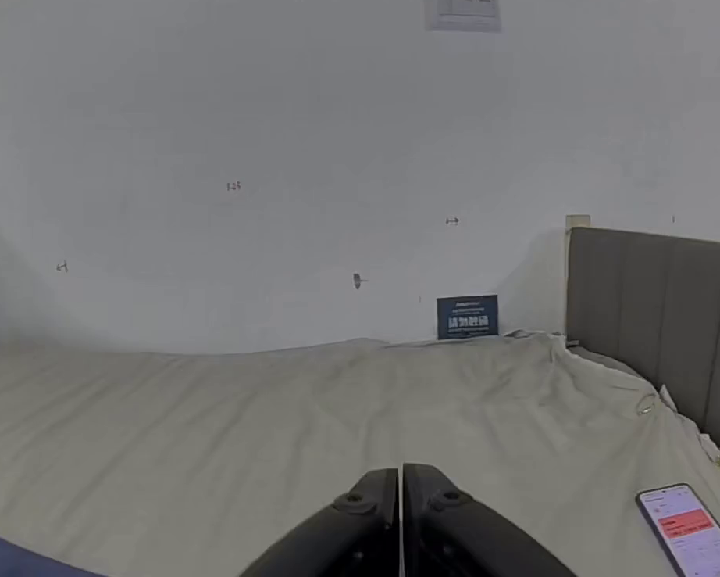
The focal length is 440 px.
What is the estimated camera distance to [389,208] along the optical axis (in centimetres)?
120.5

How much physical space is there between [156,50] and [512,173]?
1129mm

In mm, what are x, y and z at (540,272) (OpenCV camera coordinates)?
(523, -45, 1215)

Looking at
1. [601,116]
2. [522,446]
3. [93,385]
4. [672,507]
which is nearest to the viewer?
[672,507]

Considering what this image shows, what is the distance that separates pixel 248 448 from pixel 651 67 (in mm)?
1511

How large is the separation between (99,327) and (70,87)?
2.571ft

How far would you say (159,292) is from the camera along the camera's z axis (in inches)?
49.77

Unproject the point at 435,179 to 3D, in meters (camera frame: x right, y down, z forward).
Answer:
(0.205, -0.301, 1.188)

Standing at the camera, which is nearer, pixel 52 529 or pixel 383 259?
pixel 52 529

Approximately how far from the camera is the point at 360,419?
0.755 metres

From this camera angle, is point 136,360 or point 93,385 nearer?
point 93,385

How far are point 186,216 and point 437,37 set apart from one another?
88.5cm

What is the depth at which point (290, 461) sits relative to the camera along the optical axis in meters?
0.632

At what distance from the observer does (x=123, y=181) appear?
3.981 ft

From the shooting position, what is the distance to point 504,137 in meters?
1.158

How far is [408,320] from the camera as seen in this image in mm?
1252

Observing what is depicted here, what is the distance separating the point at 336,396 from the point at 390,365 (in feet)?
0.654

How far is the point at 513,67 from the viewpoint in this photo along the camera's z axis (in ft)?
3.681

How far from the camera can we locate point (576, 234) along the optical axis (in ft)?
3.436

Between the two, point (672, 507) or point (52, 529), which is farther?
point (52, 529)

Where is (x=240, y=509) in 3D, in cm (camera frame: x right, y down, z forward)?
(-15.9, 28.3, 51.9)

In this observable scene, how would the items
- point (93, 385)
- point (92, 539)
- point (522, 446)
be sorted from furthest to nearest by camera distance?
point (93, 385), point (522, 446), point (92, 539)

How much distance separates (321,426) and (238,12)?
1147mm
